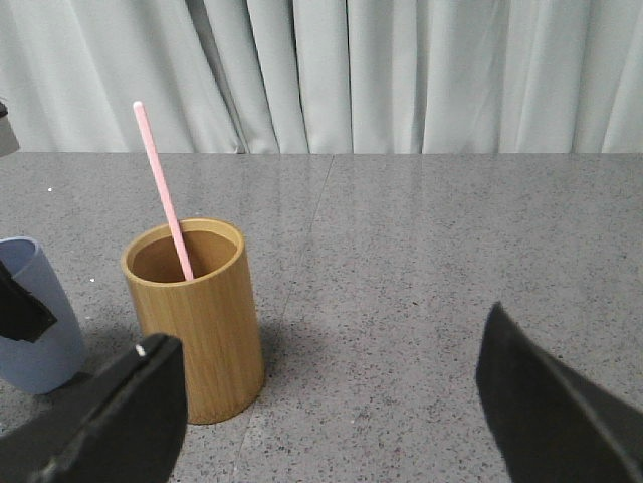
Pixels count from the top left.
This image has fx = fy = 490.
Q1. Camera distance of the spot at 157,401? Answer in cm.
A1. It's about 9.9 cm away.

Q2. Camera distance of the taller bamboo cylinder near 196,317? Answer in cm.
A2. It's about 31.6 cm away.

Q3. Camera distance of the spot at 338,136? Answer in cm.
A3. It's about 77.7 cm away.

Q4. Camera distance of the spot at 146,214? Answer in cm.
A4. It's about 65.6 cm away.

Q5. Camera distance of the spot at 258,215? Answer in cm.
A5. It's about 63.5 cm away.

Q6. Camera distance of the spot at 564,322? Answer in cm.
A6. It's about 43.8 cm away.

